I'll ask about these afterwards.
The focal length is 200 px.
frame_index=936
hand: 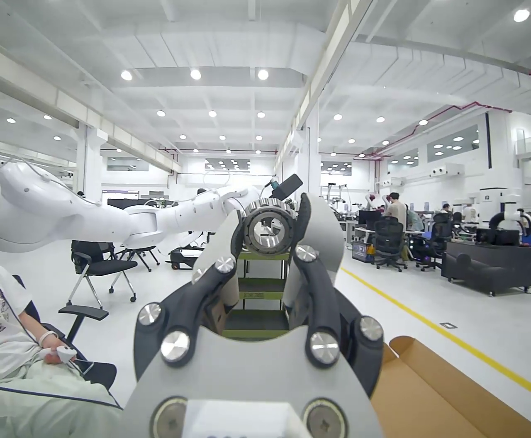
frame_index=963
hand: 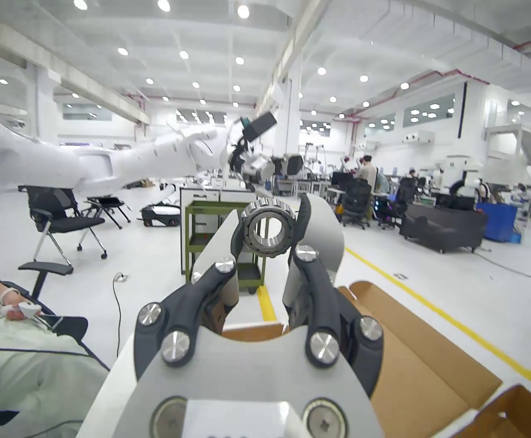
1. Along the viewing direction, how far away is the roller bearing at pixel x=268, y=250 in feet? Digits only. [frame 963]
0.4
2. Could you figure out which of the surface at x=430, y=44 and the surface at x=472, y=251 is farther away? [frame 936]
surface at x=430, y=44
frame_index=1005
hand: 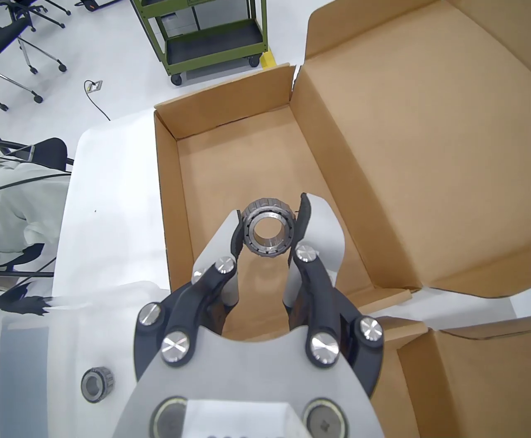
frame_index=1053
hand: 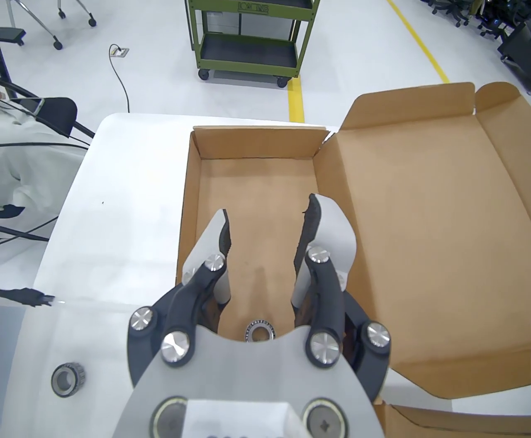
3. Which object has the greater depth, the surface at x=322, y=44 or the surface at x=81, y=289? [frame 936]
surface at x=322, y=44
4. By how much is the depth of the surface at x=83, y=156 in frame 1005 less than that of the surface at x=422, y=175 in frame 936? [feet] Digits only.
16.5
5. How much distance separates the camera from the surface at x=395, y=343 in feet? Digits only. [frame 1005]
0.5
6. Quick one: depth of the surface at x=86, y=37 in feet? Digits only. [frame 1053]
4.5
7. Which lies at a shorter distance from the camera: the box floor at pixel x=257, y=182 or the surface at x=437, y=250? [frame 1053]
surface at x=437, y=250
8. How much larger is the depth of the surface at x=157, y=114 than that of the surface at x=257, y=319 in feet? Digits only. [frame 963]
14.9
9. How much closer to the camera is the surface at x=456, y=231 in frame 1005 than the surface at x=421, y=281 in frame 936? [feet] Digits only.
8.2
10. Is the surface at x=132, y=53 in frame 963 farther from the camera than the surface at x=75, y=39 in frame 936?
yes
